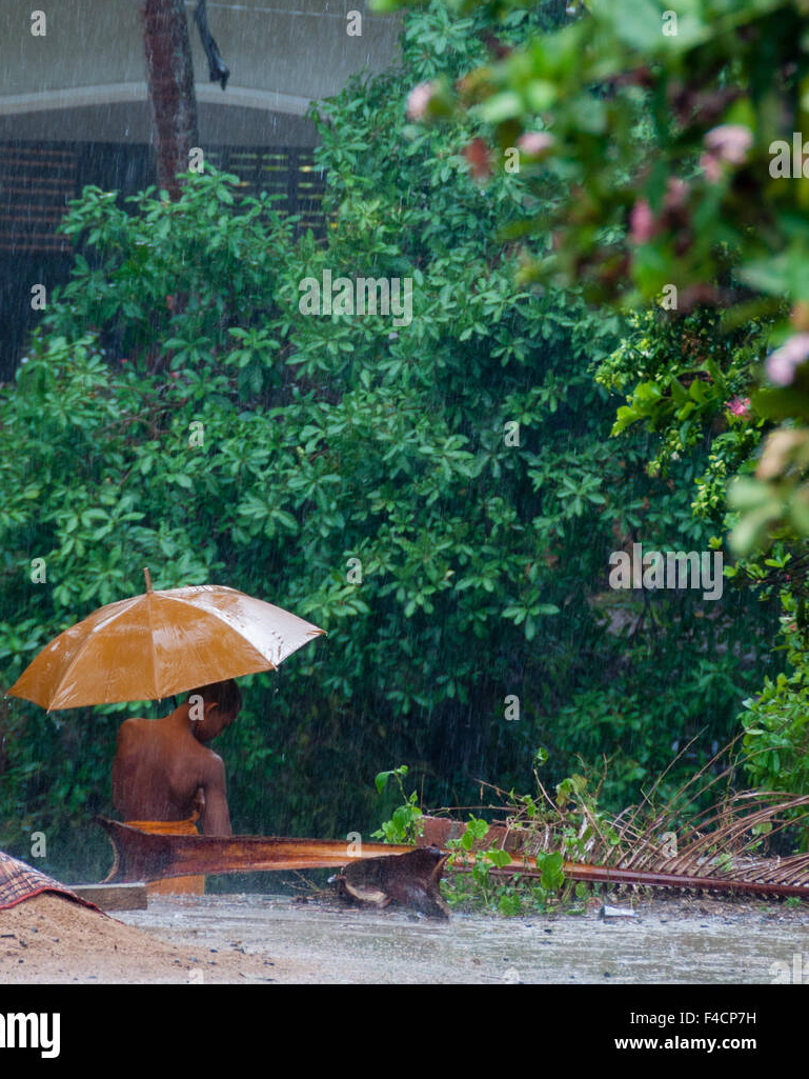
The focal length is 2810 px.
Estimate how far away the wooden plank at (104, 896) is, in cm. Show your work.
Edge pixels: (74, 894), (147, 889)
Real size ≈ 27.5 cm
Apparent size = √((147 - 74)² + (894 - 889)²) = 73 px
Depth = focal length × real size / apparent size = 2810 × 27.5 / 73 = 1058.6 cm
